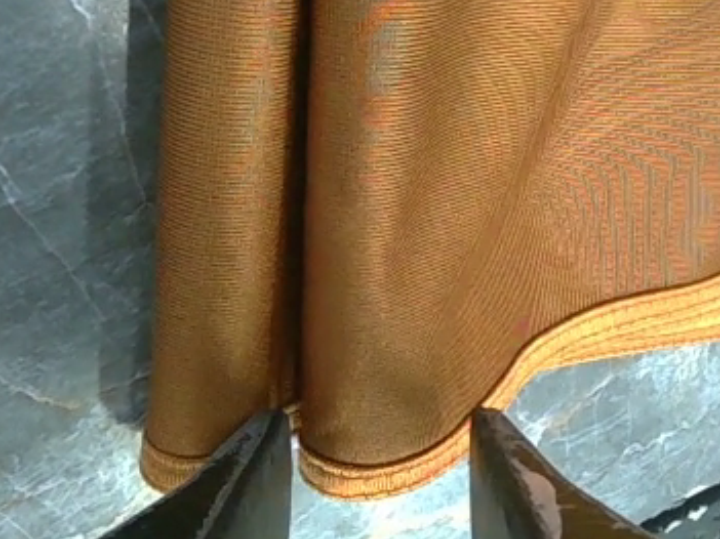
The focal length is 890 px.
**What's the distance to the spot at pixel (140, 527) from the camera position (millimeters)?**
94 mm

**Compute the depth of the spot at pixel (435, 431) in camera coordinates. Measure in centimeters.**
17.8 cm

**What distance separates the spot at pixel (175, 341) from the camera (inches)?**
5.4 in

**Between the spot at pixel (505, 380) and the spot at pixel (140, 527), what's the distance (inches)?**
4.2 in

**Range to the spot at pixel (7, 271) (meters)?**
0.124 m

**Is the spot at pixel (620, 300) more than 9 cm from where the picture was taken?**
yes

